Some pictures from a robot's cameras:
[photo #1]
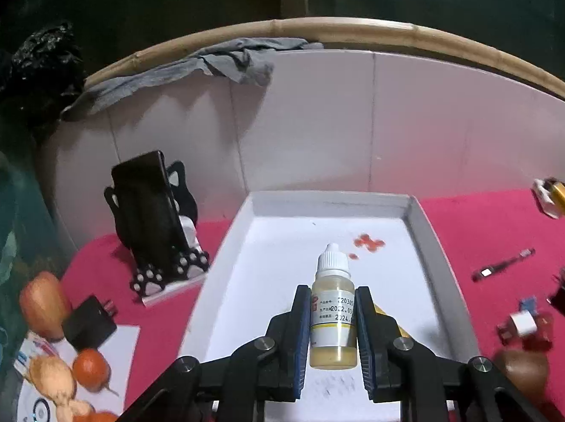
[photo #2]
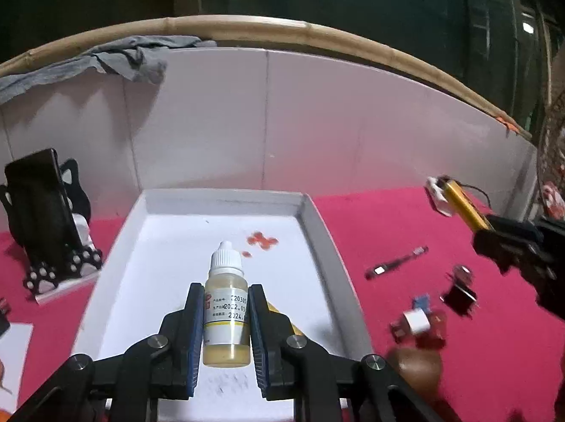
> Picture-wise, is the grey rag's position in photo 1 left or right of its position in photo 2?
right
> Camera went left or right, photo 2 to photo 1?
left
